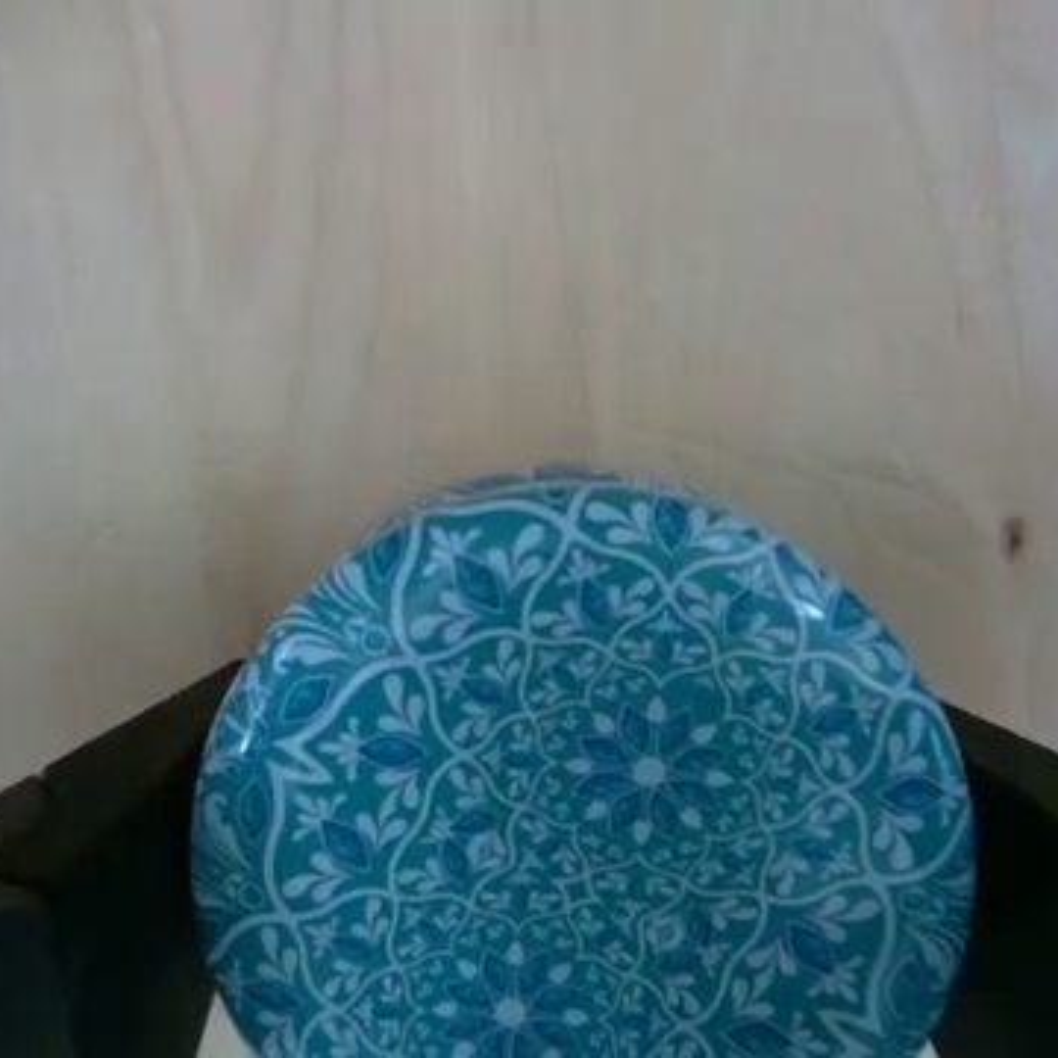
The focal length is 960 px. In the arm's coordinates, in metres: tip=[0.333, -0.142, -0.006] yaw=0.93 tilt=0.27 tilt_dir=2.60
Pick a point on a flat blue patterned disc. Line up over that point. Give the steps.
Flat blue patterned disc: at (583, 768)
Spot straight below the gripper: (546, 705)
Offset right in the picture: about 0.000 m
Offset up in the picture: about 0.005 m (as if seen from straight overhead; perspective puts the point's pixel below the landing spot)
Picture right, in the arm's axes = (cos(yaw), sin(yaw)) = (cos(0.93), sin(0.93)) = (0.598, 0.802)
Picture up, in the arm's axes = (-sin(yaw), cos(yaw)) = (-0.802, 0.598)
Move = offset right * picture right + offset up * picture up = 0.000 * (0.598, 0.802) + 0.005 * (-0.802, 0.598) = (-0.004, 0.003) m
New position = tip + move = (0.333, -0.142) + (-0.004, 0.003) = (0.329, -0.139) m
Distance to move = sqrt((-0.004)^2 + 0.003^2) = 0.005 m
Already lined up (within 0.02 m)? 0.005 < 0.02, so yes
